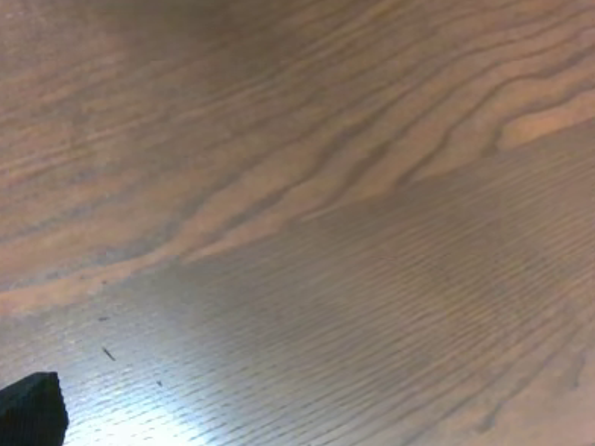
Tell me how far into the scene the spot at pixel (410, 120) sits, measured from the camera.
A: 18.0 cm B: 32.7 cm C: 9.9 cm
B: 32.7 cm
How far is the spot at pixel (512, 383) from me, looking through this camera?
A: 65.2 cm B: 34.2 cm
B: 34.2 cm
How far away from the viewer does the spot at pixel (307, 260) sit?
A: 49.0 cm B: 12.8 cm C: 31.3 cm D: 20.0 cm
C: 31.3 cm
Who's closer to the camera, the spot at pixel (78, 345) or the spot at pixel (471, 420)?
A: the spot at pixel (471, 420) B: the spot at pixel (78, 345)
B: the spot at pixel (78, 345)
